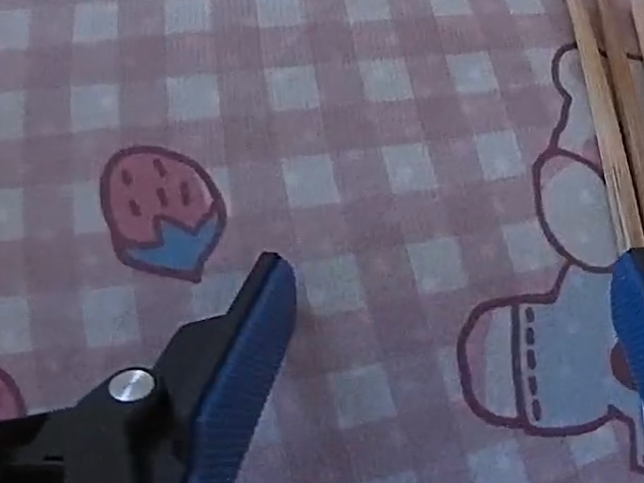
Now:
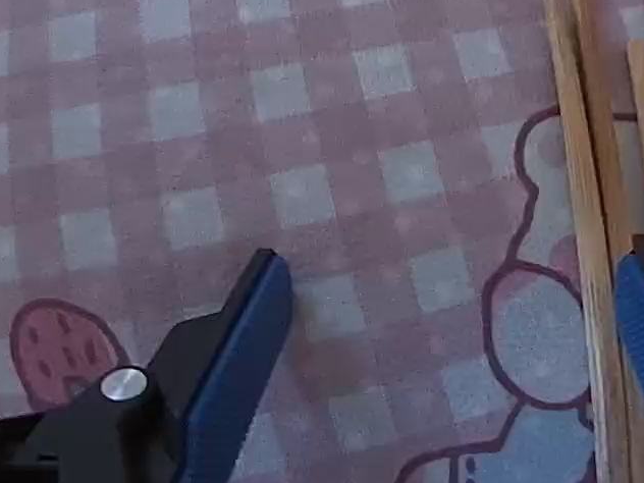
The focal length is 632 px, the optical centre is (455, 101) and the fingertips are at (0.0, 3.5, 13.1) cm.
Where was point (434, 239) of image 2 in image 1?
[491, 123]
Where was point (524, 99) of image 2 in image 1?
[556, 32]
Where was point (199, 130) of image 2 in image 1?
[299, 23]
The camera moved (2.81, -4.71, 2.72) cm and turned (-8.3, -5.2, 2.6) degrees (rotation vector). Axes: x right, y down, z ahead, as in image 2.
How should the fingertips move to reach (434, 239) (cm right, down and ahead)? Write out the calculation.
In image 1: (491, 123)
Lens distortion: small
Corrected for the turn = (491, 123) rotated by (8.3, 5.2, -2.6) degrees = (548, 28)
Disparity in y = 28 - 239 = -211 px
Pixels from centre = 28 - 101 = -73 px
Depth = (focal length * move down - pixels from centre * move ahead) / disparity = (632 * (-4.71) - (-73) * 2.72) / (-211) = (-2976.72 - (-198.56)) / (-211) = -2778.16 / (-211) = 13.2 cm
Right of the camera = (x - centre x) * depth / focal length = (434 - 455) * 13.2 / 632 = -0.4 cm
Down from the camera = (y - centre y) * depth / focal length = (239 - 101) * 13.2 / 632 = 2.9 cm
Offset = (right, down, depth) - fingertips = (-0.4, 2.9, 13.2) - (0.0, 3.5, 13.1) = (-0.4, -0.6, 0.1) cm
Would the fingertips close on that exact spot? yes
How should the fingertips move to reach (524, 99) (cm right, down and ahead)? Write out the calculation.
In image 1: (556, 32)
Lens distortion: small
Corrected for the turn = (556, 32) rotated by (8.3, 5.2, -2.6) degrees = (614, -71)
Disparity in y = -71 - 99 = -170 px
Pixels from centre = -71 - 101 = -172 px
Depth = (focal length * move down - pixels from centre * move ahead) / disparity = (632 * (-4.71) - (-172) * 2.72) / (-170) = (-2976.72 - (-467.84)) / (-170) = -2508.88 / (-170) = 14.8 cm
Right of the camera = (x - centre x) * depth / focal length = (524 - 455) * 14.8 / 632 = 1.6 cm
Down from the camera = (y - centre y) * depth / focal length = (99 - 101) * 14.8 / 632 = 0.0 cm
Offset = (right, down, depth) - fingertips = (1.6, 0.0, 14.8) - (0.0, 3.5, 13.1) = (1.6, -3.5, 1.7) cm
Would the fingertips close on that exact spot? no
